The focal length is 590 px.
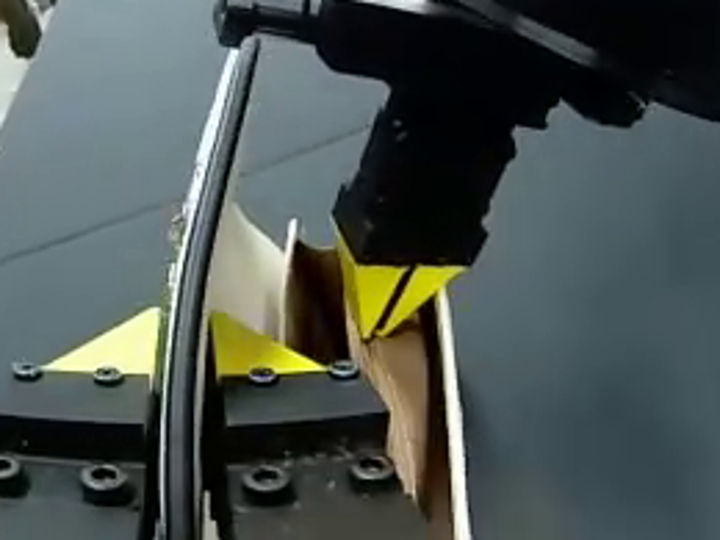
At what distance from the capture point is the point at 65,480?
0.231ft

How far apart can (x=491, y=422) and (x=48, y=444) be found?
256 millimetres

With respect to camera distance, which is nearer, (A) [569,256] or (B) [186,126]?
(A) [569,256]

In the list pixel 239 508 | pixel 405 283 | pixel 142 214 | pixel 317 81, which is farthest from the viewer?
pixel 317 81

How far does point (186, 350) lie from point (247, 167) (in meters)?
0.408

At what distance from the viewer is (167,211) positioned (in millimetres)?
466

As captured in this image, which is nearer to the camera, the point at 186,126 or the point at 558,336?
the point at 558,336

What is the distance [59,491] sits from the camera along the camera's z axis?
0.068 metres

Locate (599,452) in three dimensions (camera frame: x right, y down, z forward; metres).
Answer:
(0.124, 0.096, 0.269)

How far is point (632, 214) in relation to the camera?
0.353 metres

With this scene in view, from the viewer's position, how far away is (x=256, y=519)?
0.229 feet

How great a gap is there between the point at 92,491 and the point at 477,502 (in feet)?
0.783

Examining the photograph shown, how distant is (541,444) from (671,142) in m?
0.232

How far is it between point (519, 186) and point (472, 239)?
213 millimetres

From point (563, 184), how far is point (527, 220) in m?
0.040

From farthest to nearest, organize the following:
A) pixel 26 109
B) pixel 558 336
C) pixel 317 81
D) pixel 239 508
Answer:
pixel 26 109 > pixel 317 81 > pixel 558 336 > pixel 239 508

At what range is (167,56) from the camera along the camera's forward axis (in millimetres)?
674

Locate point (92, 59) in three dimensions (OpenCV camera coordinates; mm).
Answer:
(-380, -297, 737)

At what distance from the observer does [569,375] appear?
0.988 feet

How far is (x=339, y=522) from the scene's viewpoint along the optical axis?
0.072 metres

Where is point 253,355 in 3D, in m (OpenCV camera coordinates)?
(-0.018, 0.015, 0.101)

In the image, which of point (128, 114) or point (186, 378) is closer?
point (186, 378)

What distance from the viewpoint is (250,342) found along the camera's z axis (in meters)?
0.106
